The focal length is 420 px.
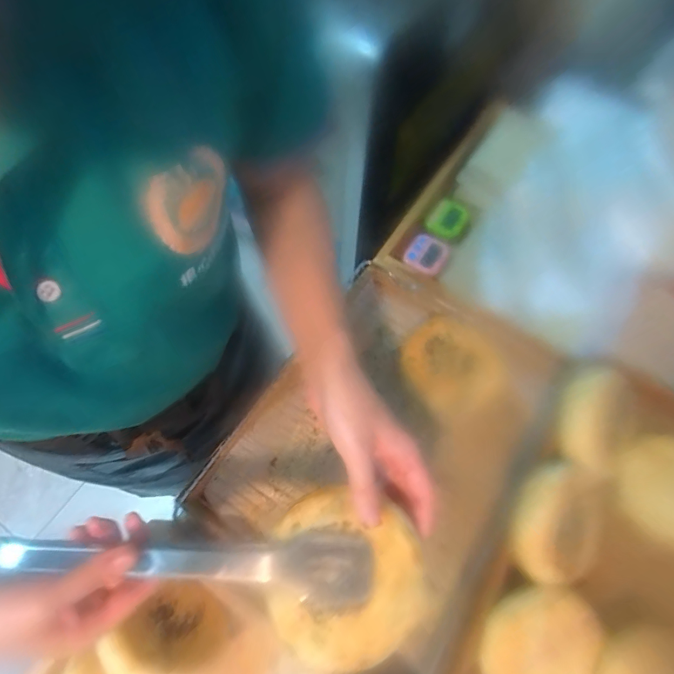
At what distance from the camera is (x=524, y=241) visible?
2.086 ft

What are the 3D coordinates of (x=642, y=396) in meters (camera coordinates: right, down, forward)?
(0.332, 0.064, 0.453)

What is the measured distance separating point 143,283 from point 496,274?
588 millimetres

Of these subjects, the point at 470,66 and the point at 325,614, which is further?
the point at 470,66

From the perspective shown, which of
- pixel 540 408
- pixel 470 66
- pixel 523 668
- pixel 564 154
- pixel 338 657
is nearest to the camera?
pixel 338 657

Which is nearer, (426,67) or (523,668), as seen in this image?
(523,668)

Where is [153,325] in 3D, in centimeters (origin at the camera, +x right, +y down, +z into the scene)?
(-10.5, -0.6, 23.8)

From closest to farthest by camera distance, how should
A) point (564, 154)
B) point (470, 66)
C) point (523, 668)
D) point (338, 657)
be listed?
point (338, 657) < point (523, 668) < point (564, 154) < point (470, 66)

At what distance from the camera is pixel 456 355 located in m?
0.48

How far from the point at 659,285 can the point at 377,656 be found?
1.986 ft

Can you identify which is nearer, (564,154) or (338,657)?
(338,657)

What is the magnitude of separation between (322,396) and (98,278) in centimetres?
17.6

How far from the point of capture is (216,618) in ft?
1.36

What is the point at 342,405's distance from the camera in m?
0.31

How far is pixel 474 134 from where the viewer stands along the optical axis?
2.002 feet

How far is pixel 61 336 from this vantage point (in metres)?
0.21

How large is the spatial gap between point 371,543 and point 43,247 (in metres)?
0.27

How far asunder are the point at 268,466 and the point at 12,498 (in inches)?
45.92

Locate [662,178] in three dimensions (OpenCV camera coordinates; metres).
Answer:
(0.360, -0.175, 0.460)

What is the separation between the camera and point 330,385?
321 millimetres

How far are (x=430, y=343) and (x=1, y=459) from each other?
1.44m

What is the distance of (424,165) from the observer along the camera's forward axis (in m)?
1.03

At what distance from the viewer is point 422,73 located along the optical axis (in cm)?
95.9
